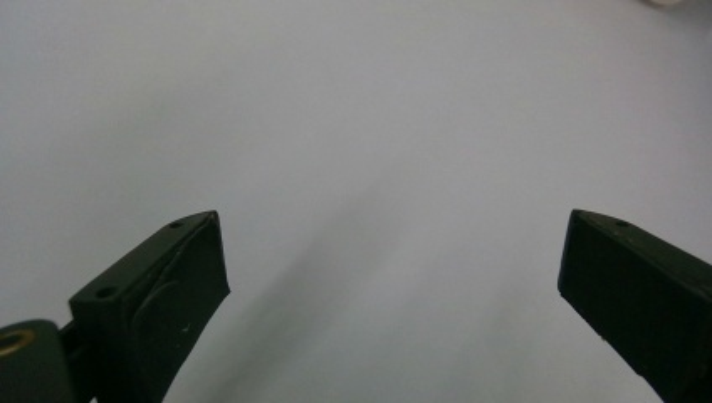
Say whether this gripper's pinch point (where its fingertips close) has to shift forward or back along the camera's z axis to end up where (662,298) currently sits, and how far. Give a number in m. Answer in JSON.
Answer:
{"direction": "back", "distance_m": 0.046}

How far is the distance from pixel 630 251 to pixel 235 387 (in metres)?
0.127

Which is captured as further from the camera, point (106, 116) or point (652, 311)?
point (106, 116)

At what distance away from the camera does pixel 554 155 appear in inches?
8.18

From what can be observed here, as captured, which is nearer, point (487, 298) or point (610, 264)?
point (610, 264)

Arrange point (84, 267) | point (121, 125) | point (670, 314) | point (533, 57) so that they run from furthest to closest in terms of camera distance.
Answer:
point (533, 57) → point (121, 125) → point (84, 267) → point (670, 314)

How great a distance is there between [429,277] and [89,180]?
0.490ft

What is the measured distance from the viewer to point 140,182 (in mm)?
154

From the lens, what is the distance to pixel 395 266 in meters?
0.161

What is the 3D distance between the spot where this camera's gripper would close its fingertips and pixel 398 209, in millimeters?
61

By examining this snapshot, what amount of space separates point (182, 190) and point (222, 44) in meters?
0.087

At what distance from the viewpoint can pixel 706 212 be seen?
214 mm

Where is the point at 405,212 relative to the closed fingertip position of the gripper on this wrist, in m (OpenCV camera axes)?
(0.014, -0.002, 0.059)

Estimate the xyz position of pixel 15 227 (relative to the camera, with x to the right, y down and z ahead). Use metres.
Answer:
(-0.129, 0.010, 0.137)

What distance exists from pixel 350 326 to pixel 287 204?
5.9 cm

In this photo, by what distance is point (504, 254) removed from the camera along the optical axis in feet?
0.572

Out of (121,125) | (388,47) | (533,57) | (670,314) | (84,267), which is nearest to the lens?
(670,314)

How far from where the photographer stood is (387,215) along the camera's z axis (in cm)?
17.0

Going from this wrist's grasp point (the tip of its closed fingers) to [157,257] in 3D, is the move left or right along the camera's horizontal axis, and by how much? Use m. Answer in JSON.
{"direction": "left", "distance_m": 0.046}

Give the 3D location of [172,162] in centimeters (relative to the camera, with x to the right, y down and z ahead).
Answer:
(-8.1, -1.8, 16.0)

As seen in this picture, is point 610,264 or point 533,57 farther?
point 533,57

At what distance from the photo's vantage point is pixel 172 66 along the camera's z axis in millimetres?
181

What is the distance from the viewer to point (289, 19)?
0.692 feet

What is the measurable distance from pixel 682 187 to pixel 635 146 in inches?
1.38

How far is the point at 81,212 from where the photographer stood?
14.4 centimetres

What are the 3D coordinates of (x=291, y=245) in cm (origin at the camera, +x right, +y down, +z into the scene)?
(-2.8, 1.9, 15.5)

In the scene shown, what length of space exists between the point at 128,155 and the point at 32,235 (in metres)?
0.046
